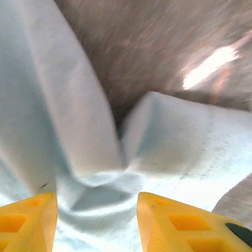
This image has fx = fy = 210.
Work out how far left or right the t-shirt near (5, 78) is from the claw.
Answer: Close to 0.04 meters to the left.
